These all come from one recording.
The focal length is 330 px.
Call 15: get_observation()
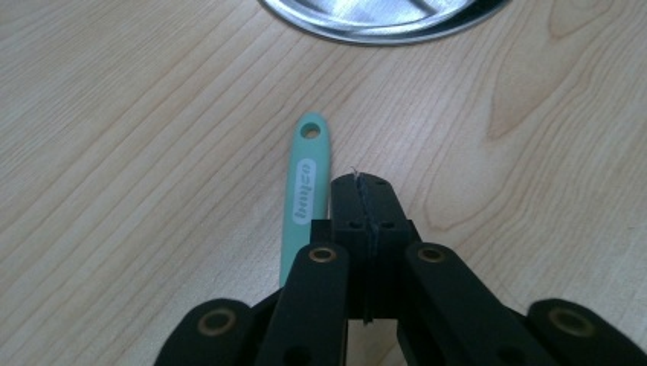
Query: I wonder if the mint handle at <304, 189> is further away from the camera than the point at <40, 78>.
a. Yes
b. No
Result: b
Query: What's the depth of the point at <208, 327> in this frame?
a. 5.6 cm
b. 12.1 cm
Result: a
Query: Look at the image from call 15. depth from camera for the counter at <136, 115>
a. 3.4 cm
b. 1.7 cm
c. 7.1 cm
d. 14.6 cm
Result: d
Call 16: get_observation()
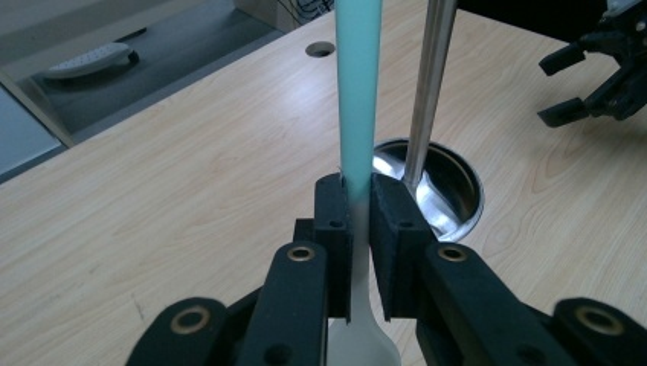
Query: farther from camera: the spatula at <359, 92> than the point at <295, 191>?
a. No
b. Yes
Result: a
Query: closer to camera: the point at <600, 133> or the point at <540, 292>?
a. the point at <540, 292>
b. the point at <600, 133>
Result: a
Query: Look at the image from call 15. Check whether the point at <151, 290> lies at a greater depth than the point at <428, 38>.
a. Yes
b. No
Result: b
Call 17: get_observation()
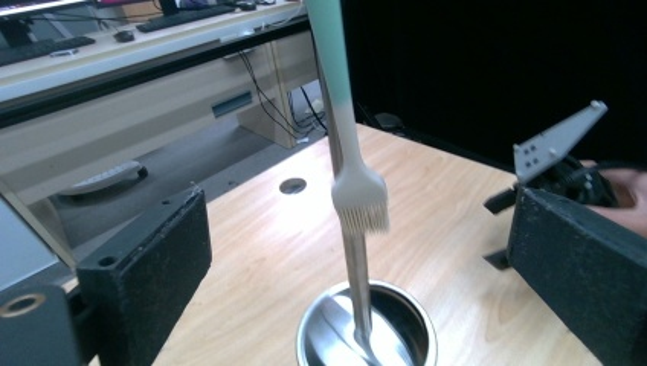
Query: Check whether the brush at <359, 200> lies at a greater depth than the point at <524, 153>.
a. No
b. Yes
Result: a
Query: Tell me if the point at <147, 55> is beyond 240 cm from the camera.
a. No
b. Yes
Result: a
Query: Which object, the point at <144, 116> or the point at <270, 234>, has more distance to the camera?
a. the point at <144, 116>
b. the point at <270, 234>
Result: a
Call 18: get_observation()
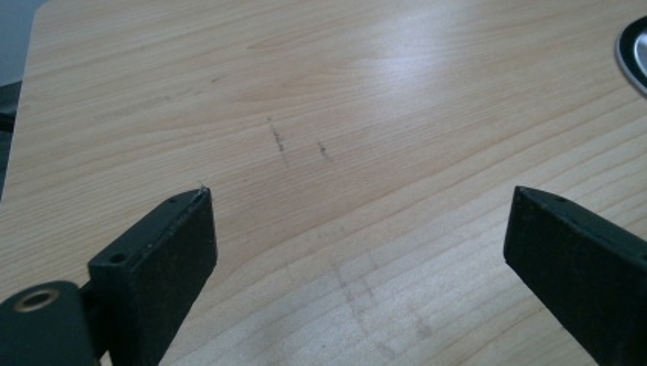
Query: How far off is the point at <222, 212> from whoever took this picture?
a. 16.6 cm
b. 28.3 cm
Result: a
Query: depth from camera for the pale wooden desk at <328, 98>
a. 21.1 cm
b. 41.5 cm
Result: a
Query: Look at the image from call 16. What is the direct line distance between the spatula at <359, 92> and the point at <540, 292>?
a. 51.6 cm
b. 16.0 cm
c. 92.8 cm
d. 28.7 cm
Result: d
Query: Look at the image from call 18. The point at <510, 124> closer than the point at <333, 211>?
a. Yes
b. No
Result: b
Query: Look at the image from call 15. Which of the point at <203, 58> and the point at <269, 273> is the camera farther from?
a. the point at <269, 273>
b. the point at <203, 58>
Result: b
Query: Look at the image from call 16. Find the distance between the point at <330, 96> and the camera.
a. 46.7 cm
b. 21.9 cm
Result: a
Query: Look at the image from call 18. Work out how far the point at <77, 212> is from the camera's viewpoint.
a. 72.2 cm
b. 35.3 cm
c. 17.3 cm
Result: c
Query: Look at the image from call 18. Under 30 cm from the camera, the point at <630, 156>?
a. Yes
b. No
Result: a
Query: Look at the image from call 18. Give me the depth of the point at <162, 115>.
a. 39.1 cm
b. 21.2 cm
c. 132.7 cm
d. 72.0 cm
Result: b
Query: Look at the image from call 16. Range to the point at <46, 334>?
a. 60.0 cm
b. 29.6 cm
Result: b
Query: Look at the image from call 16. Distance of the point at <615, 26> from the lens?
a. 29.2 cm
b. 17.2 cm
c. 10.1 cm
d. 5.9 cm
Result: a
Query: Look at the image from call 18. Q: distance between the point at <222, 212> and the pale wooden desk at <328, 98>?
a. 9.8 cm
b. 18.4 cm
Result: a
